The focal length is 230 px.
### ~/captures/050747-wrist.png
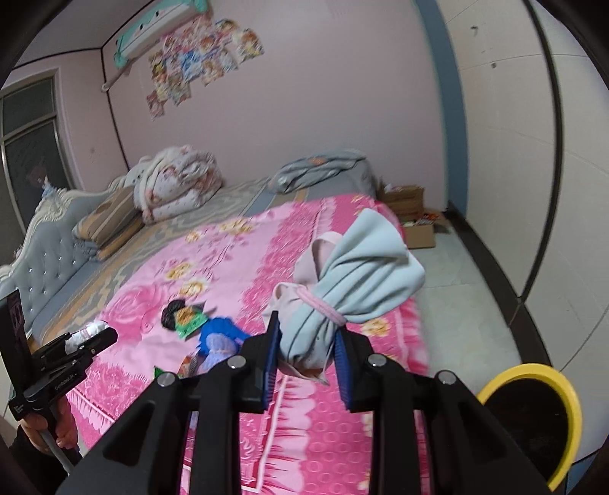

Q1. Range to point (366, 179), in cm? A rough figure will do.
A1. Approximately 121cm.

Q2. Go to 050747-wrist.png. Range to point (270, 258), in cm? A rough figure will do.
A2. Its depth is about 61cm.

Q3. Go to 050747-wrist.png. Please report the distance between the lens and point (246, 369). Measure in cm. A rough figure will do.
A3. I'd say 7cm.

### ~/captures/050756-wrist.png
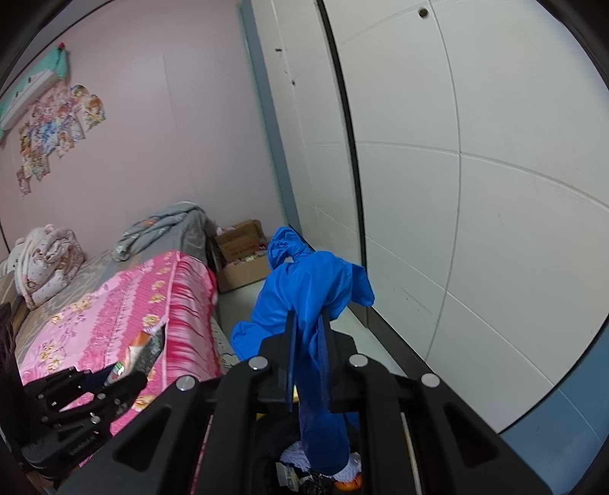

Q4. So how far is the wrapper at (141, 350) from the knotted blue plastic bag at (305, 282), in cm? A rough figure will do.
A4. Estimated: 16cm.

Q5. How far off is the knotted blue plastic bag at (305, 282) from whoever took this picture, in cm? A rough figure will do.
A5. It's roughly 12cm from the lens.

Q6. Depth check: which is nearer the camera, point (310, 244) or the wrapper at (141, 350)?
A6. the wrapper at (141, 350)

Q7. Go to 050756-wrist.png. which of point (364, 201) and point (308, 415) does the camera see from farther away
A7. Point (364, 201) is deeper.

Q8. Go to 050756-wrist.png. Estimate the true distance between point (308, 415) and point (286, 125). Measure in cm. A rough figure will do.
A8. Just about 126cm.

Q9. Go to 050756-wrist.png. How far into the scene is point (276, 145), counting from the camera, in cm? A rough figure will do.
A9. Estimated at 140cm.

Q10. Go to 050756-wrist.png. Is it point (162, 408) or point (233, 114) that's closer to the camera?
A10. It's point (162, 408).

